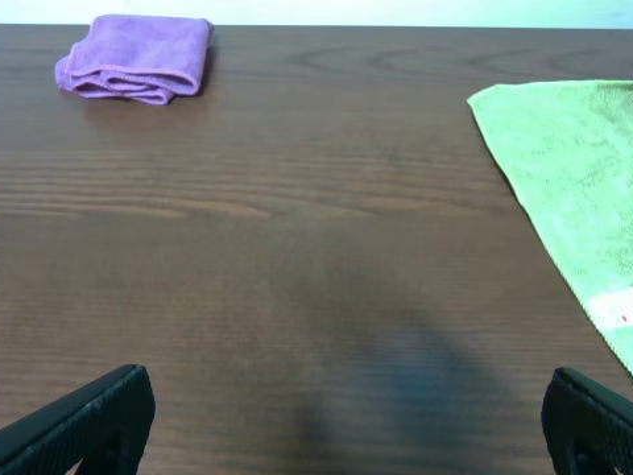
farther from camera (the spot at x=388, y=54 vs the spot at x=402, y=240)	the spot at x=388, y=54
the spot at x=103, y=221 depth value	316 millimeters
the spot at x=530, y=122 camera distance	388 millimeters
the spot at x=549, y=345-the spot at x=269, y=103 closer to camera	the spot at x=549, y=345
